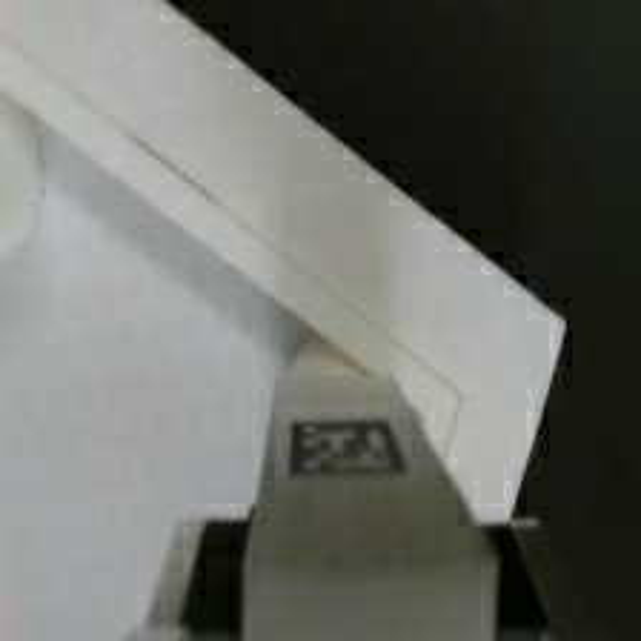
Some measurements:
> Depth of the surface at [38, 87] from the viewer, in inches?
4.5 in
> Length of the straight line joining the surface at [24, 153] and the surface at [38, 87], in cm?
2.8 cm
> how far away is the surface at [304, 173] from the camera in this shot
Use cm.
11.4 cm
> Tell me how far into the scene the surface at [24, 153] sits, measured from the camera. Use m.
0.135 m
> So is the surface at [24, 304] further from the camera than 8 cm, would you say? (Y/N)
Y
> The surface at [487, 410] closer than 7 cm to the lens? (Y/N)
N
